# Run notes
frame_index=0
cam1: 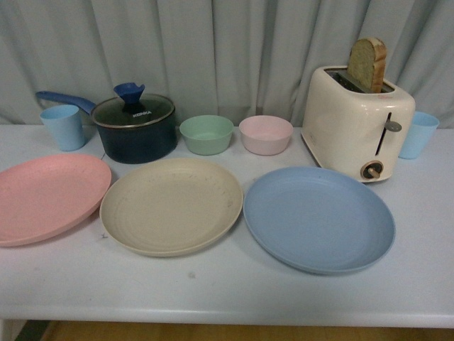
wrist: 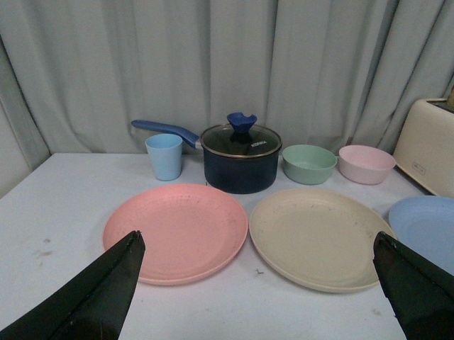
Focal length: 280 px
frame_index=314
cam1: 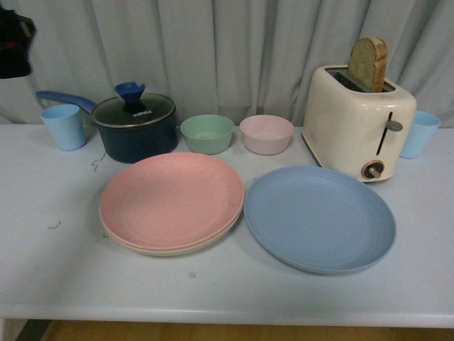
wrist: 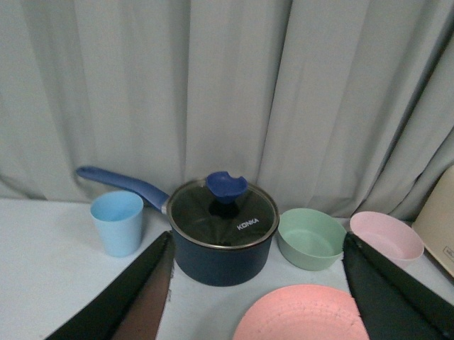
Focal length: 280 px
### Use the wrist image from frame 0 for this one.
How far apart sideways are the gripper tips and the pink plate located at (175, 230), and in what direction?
The left-right offset of the pink plate located at (175, 230) with respect to the end effector is 9.5 centimeters to the left.

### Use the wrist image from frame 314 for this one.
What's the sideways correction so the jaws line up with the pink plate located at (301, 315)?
The horizontal offset in the image from the tool tip to the pink plate located at (301, 315) is 9.0 centimeters to the right.

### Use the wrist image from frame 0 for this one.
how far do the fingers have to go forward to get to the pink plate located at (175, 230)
The along-axis distance from the fingertips to the pink plate located at (175, 230) works out to 28.7 centimeters.

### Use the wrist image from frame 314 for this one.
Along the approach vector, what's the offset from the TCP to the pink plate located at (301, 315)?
Along the tool axis, the pink plate located at (301, 315) sits beyond the tool tip by 14.9 centimeters.

